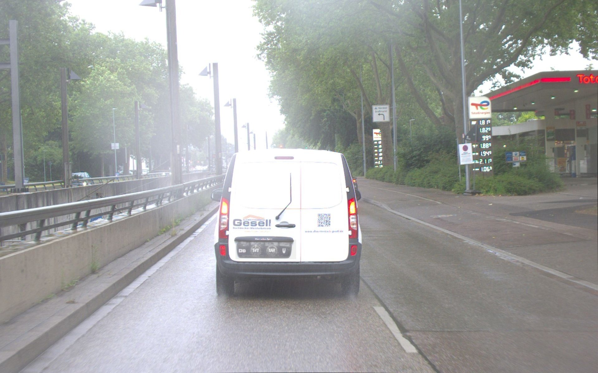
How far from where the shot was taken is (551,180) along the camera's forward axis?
46.3 metres

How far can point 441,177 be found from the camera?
54335 millimetres

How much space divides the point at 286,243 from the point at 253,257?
0.41 m

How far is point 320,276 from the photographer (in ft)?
39.2

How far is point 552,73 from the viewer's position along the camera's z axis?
54796mm

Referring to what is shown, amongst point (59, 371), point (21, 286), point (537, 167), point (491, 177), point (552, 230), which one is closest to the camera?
point (59, 371)

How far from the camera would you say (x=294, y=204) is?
471 inches

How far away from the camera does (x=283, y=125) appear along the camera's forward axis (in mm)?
12040

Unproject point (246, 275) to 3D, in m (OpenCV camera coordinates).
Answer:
(-0.57, 1.03, 11.98)

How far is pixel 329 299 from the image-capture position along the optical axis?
12798 mm

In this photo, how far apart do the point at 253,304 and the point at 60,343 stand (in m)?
3.12

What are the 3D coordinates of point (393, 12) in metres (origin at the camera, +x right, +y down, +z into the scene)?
(5.58, -9.82, 61.72)

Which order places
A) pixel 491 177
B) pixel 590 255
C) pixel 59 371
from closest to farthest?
pixel 59 371 < pixel 590 255 < pixel 491 177

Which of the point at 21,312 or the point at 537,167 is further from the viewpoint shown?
the point at 537,167

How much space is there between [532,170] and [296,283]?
3665 cm

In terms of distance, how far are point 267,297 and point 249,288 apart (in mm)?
493

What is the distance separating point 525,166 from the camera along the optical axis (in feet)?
158

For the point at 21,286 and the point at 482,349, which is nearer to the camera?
the point at 482,349

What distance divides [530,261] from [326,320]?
23.6 ft

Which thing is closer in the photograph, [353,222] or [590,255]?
[353,222]

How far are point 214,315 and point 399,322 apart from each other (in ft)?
6.58

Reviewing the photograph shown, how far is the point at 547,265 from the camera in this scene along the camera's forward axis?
17.3m

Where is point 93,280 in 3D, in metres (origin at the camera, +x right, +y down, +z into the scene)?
(-2.61, 1.25, 13.72)
